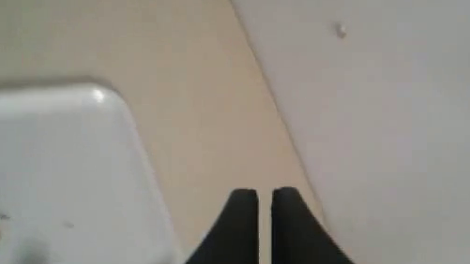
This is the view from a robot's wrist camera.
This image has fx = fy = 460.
With respect to the gripper, is the tray seen at <73, 159> located on the left or on the right? Left, as far as I can tell.
How far must the jaws travel forward to reach the level of the tray seen at <73, 159>? Estimated 0.233 metres.
